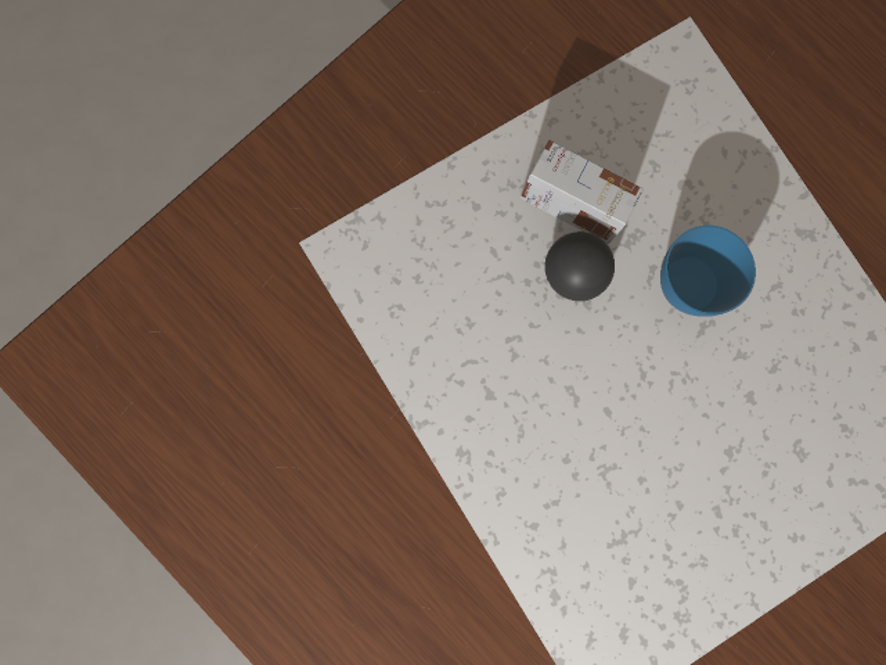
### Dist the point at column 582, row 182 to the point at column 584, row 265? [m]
around 0.07 meters

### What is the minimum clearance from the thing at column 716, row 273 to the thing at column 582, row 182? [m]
around 0.04 meters

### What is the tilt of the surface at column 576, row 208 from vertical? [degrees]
around 0°

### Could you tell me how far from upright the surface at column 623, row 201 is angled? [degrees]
around 90°

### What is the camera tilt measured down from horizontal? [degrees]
around 80°

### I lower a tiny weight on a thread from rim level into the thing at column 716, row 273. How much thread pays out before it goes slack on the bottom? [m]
around 0.05 meters

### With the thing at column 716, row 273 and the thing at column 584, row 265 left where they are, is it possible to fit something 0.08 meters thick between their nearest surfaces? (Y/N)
N

